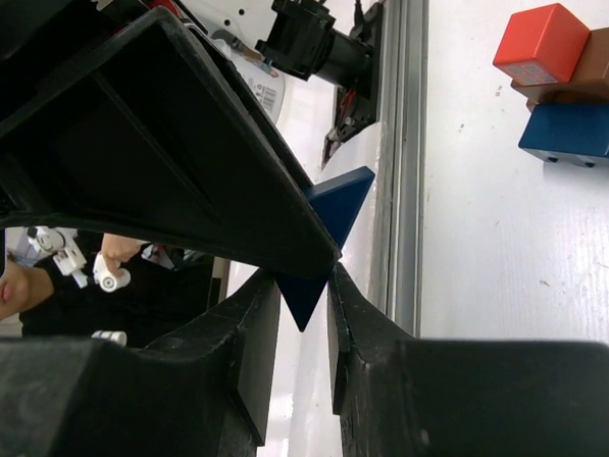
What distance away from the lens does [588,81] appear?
196 millimetres

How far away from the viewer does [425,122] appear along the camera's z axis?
393mm

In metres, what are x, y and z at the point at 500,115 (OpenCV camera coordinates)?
(0.156, -0.090, 0.310)

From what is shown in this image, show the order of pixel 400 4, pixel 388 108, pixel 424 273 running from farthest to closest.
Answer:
pixel 400 4 > pixel 388 108 > pixel 424 273

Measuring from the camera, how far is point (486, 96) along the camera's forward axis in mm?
329

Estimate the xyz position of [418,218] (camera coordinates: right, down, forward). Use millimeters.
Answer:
(106, -9, 367)

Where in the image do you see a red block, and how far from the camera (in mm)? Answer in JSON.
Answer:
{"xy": [542, 41], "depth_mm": 192}

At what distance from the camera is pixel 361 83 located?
51.4cm

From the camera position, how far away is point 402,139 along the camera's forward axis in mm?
428

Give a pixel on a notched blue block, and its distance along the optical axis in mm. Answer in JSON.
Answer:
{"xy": [580, 135], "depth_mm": 218}

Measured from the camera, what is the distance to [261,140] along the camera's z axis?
0.355 feet

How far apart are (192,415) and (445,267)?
29.6cm

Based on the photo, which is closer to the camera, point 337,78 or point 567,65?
point 567,65

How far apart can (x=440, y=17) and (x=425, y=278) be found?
0.28 meters

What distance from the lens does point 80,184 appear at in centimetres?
11.3

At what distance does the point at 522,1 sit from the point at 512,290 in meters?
0.24

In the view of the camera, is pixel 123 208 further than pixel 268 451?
No

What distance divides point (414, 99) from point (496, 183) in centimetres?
16.2

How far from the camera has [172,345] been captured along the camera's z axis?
2.89 inches

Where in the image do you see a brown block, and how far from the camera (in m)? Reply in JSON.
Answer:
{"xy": [601, 63], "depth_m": 0.191}
